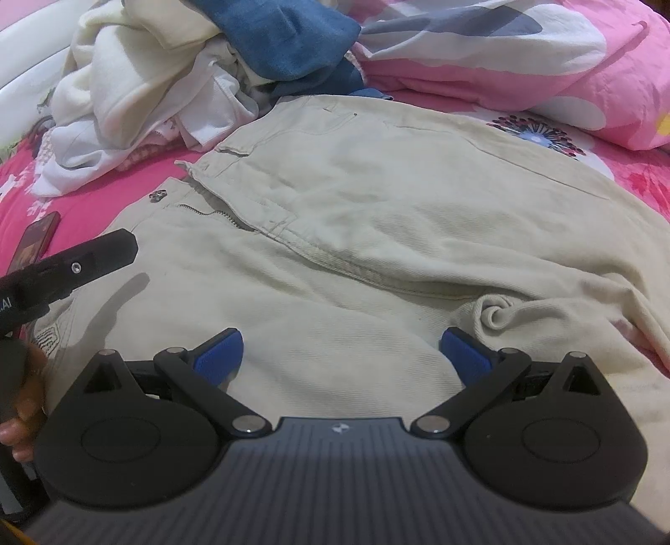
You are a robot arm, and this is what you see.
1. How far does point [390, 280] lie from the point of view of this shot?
16.7 centimeters.
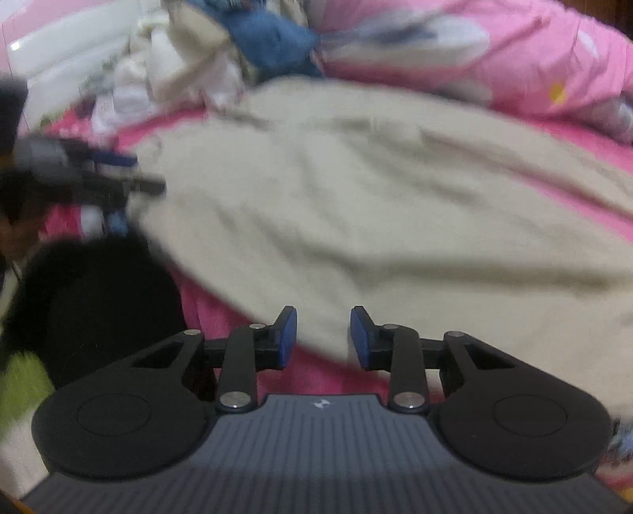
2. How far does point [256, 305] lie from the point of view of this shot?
17.2 centimeters.
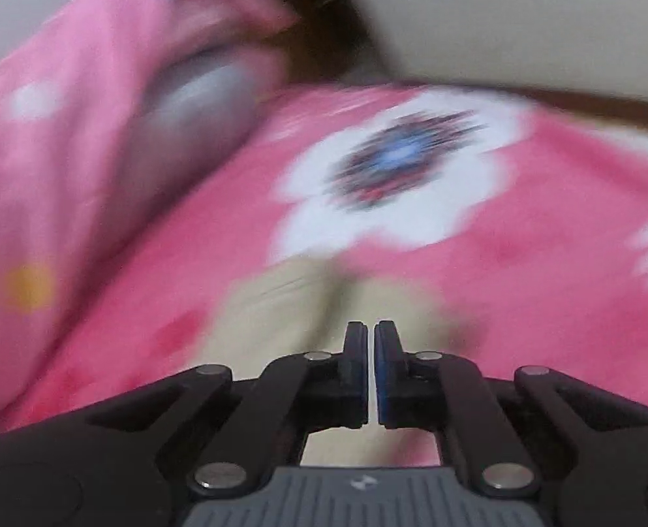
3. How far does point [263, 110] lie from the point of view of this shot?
71.4 centimeters.
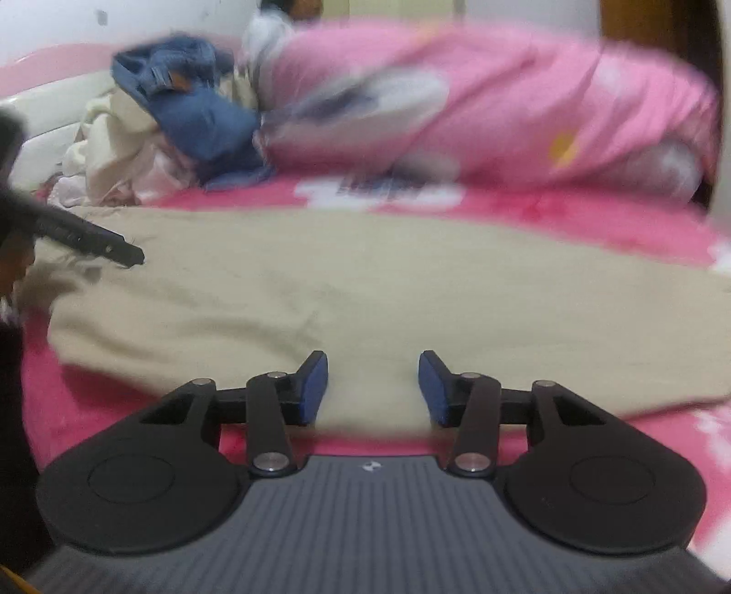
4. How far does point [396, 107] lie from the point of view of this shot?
45.1 centimeters.
